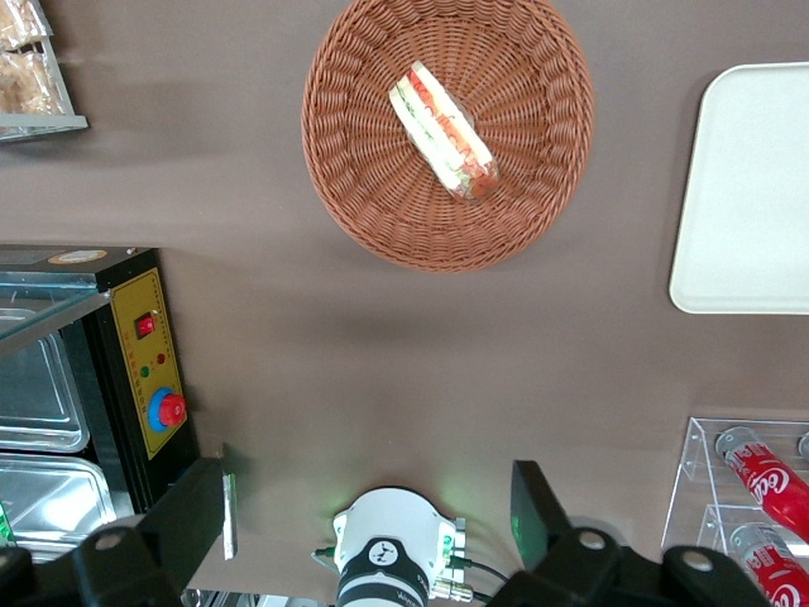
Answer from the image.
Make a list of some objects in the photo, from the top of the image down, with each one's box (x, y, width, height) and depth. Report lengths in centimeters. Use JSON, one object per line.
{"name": "brown wicker basket", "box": [302, 0, 291, 272], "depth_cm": 50.3}
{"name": "wrapped bread package", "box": [0, 53, 64, 62], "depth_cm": 52.6}
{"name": "wrapped bread package", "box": [389, 62, 110, 139], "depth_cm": 45.6}
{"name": "white tray", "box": [670, 63, 139, 251], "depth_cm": 55.1}
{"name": "black and yellow oven", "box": [0, 245, 198, 315], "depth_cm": 58.6}
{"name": "clear plastic container", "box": [0, 309, 88, 144], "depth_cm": 62.2}
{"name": "clear plastic container", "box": [662, 419, 147, 148], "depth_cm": 68.1}
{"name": "red soda bottle", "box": [715, 426, 94, 117], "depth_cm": 52.4}
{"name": "clear plastic container", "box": [0, 454, 115, 109], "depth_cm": 66.5}
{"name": "red soda bottle", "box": [731, 524, 78, 83], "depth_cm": 52.0}

